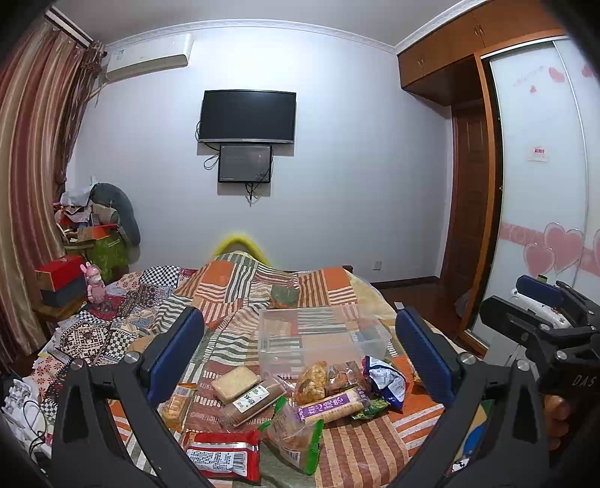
The photo places point (382, 214) at a depth of 6.6 ft.
Of point (211, 301) and point (394, 107), the lower depth value goes to point (211, 301).
The distance from the camera to point (221, 339) is 1.6 ft.
Point (314, 230) has a depth from the camera of 6.3 ft.
For point (284, 324) versus point (194, 122), the deeper object is point (194, 122).
The distance of point (211, 301) from point (221, 339) is about 1.1 ft.
Between point (194, 122) and point (284, 324), the distance is 5.6 ft.
Straight-line distance, point (394, 107) to point (314, 230): 4.7 ft.
